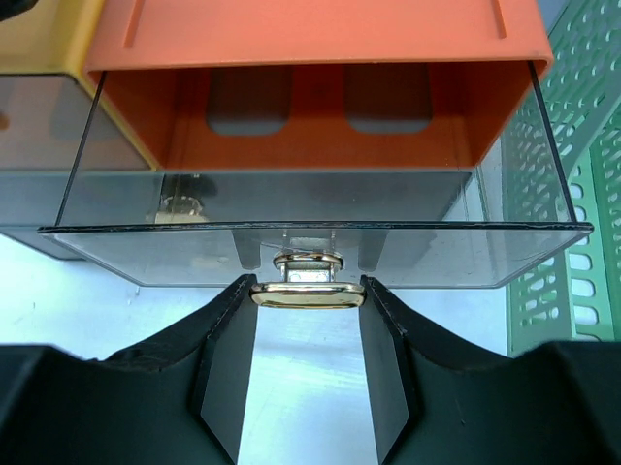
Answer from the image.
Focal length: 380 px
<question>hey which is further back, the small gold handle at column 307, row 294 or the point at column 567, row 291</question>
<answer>The point at column 567, row 291.</answer>
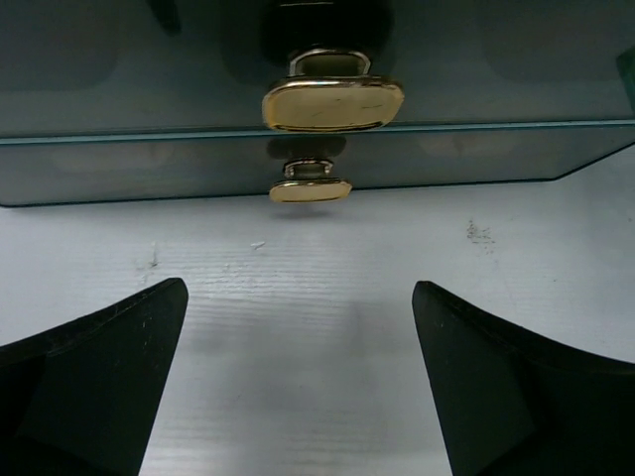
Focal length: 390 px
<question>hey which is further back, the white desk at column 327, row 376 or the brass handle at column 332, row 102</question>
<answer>The white desk.</answer>
